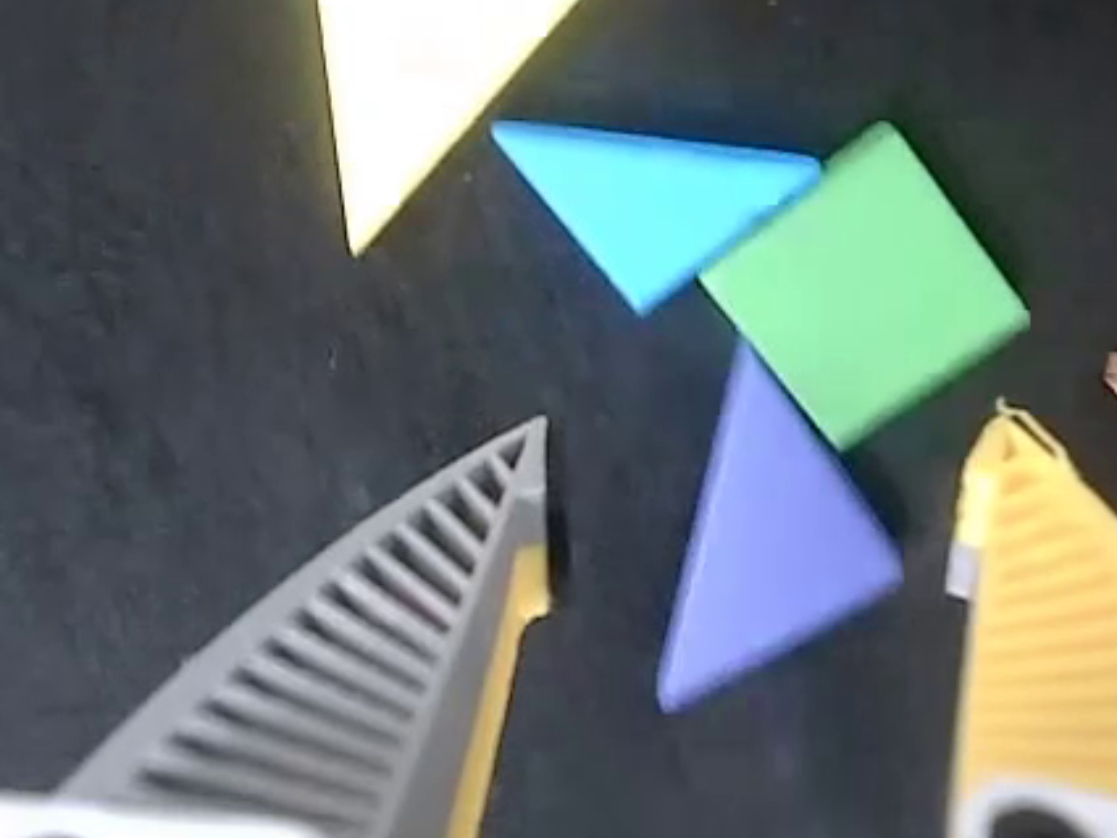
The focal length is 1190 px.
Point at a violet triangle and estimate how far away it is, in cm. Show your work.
Location: (774, 568)
Edge pixels: (695, 524), (899, 573)
Span in pixels = √((899 - 695)² + (573 - 524)²) = 210 px
Physical span ≈ 3.2 cm
Depth = focal length · physical span / span in pixels = 1190 · 3.2 / 210 = 18.1 cm
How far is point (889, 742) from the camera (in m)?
0.206
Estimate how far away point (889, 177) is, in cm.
16.4
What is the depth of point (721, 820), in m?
0.213
